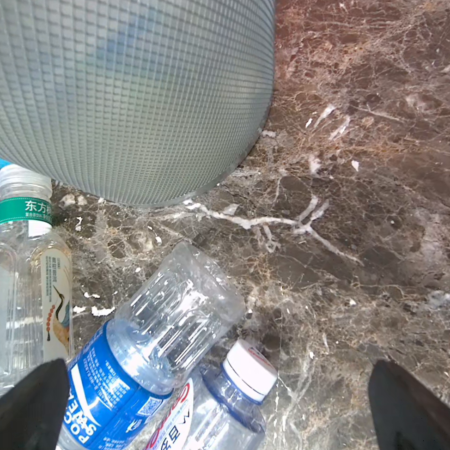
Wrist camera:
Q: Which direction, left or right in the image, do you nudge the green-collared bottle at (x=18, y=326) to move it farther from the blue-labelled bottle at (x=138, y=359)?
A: Left
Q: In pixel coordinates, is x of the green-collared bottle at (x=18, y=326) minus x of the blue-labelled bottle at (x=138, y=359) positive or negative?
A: Negative
